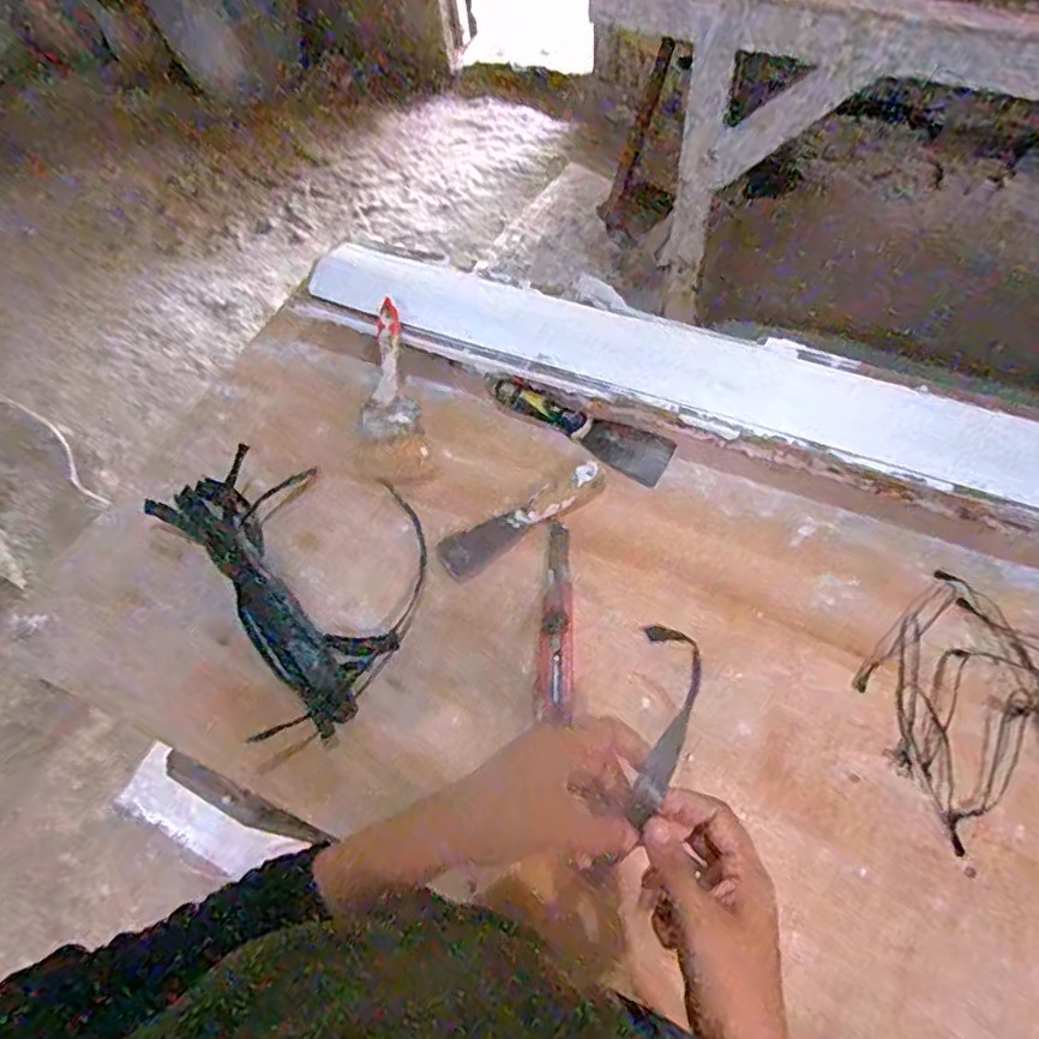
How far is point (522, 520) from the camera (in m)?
0.623
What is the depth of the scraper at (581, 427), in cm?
68.2
